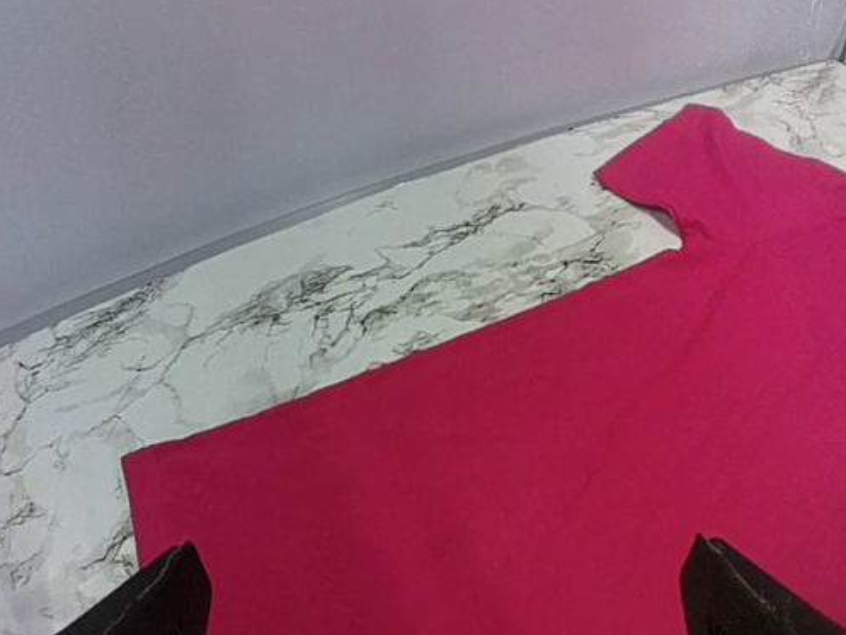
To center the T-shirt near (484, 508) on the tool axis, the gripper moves 22 mm right and 143 mm down.
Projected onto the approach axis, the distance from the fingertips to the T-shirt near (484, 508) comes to 154 mm.
